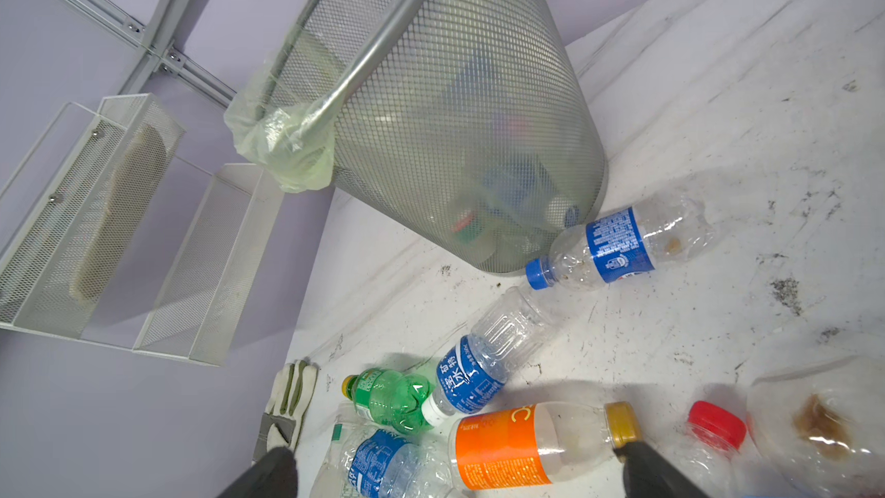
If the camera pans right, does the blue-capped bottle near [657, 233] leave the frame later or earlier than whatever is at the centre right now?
later
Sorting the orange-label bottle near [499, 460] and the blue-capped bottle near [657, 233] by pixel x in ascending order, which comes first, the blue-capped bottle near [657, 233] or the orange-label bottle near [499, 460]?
the orange-label bottle
